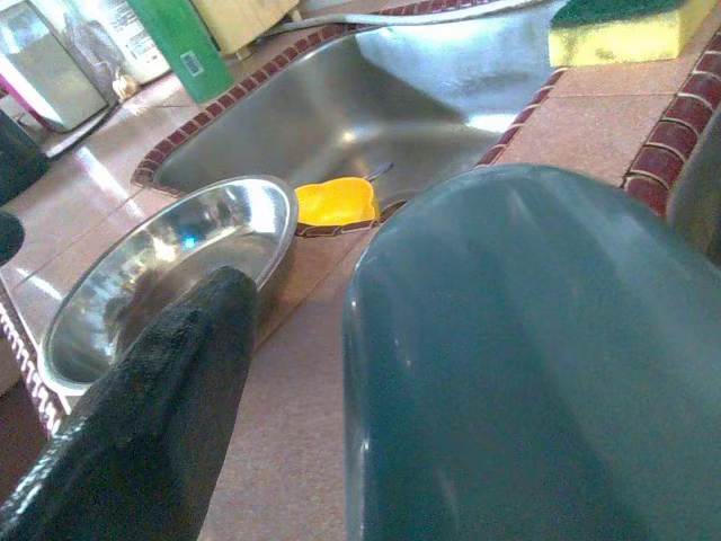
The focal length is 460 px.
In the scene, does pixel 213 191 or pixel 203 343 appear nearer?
pixel 203 343

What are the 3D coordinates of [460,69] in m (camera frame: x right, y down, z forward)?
(0.111, -0.212, 0.497)

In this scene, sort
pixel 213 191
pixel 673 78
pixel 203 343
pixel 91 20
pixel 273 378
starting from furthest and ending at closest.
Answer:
pixel 91 20 > pixel 213 191 > pixel 673 78 > pixel 273 378 > pixel 203 343

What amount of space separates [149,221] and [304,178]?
356 mm

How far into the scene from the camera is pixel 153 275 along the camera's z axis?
0.280 metres

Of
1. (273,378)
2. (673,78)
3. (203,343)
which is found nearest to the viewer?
(203,343)

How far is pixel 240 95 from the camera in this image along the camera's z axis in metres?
0.562

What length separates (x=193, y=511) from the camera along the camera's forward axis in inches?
2.77

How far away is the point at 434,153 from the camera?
1.839 feet

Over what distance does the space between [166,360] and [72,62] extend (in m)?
0.952

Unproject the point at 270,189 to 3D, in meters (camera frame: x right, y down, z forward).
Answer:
(-0.047, -0.039, 0.243)

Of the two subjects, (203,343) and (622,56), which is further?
(622,56)

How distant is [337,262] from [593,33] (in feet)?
0.619

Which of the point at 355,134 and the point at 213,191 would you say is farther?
the point at 355,134

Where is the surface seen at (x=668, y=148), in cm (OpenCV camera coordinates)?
(13.0, -4.8, 19.0)

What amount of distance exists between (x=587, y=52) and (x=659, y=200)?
124 millimetres

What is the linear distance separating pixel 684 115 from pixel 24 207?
682 millimetres

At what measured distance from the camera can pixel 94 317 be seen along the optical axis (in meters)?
0.254

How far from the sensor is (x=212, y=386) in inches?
3.01

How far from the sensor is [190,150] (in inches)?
20.75

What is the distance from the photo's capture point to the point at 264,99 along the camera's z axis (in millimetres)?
575

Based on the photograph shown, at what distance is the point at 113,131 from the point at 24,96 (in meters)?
0.249

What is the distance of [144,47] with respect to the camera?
801 mm
